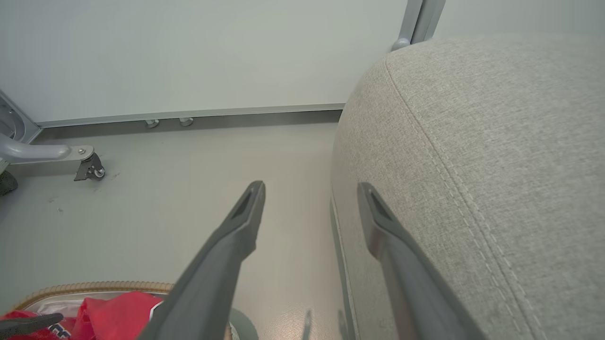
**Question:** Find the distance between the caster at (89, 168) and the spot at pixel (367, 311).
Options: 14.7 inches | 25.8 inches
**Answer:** 25.8 inches

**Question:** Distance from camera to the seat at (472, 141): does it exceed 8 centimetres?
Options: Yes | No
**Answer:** Yes

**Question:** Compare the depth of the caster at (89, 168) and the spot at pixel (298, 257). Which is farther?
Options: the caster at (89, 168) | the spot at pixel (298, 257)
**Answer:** the caster at (89, 168)

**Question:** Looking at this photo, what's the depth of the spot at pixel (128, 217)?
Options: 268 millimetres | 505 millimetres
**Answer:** 505 millimetres

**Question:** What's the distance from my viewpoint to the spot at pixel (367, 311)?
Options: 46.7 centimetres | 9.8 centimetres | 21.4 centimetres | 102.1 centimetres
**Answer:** 21.4 centimetres

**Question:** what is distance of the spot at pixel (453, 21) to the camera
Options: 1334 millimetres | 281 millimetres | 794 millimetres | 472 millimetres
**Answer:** 472 millimetres

